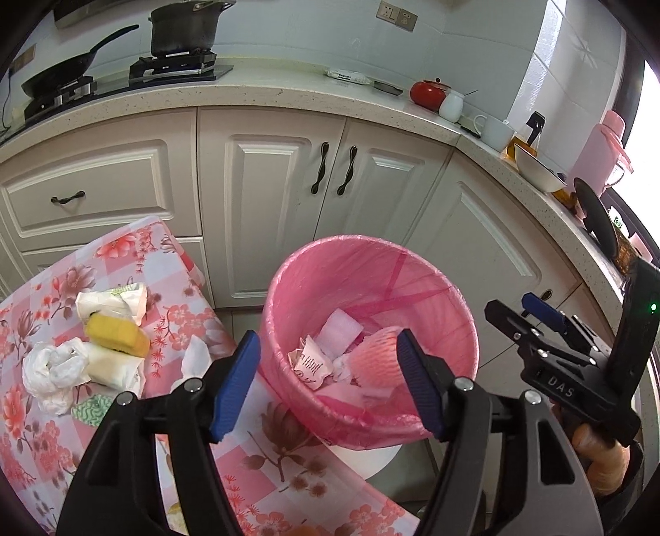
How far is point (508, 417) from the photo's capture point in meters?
0.061

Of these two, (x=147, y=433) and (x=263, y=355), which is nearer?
(x=147, y=433)

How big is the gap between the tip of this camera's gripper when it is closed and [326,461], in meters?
0.162

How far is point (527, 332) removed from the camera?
130mm

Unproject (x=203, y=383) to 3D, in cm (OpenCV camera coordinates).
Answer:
(-4.4, 3.9, 7.6)

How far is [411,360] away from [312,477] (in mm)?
183

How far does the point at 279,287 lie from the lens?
0.250m

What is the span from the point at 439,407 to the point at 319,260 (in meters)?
0.255

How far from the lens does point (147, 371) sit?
0.670ft

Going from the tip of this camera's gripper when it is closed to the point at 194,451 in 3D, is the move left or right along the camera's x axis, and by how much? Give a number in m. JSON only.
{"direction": "left", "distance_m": 0.035}

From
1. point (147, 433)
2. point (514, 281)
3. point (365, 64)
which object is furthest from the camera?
point (365, 64)

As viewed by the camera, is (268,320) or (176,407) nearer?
(176,407)

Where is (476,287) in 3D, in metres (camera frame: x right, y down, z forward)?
(0.349, 0.039, 0.529)

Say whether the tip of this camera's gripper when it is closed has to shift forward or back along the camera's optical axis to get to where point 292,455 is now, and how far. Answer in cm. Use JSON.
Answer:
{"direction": "forward", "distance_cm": 6.2}

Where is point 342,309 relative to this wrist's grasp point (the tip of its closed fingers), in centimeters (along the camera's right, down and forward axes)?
(2.2, 2.6, 26.9)

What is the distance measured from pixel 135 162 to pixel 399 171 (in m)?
0.606

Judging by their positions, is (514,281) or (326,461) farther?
(514,281)

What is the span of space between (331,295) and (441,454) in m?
0.719

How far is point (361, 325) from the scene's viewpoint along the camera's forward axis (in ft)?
1.285

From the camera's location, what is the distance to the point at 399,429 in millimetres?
165

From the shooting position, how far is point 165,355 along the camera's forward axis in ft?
0.732

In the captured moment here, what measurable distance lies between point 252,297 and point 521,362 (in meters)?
0.787

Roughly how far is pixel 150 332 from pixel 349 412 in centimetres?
23.1

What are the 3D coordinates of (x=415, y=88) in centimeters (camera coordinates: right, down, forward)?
(31.3, -65.9, 70.3)

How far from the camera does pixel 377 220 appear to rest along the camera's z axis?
696 mm

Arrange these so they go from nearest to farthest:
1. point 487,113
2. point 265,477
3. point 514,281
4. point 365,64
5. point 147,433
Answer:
point 147,433 < point 265,477 < point 514,281 < point 487,113 < point 365,64

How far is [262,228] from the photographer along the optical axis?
0.614 meters
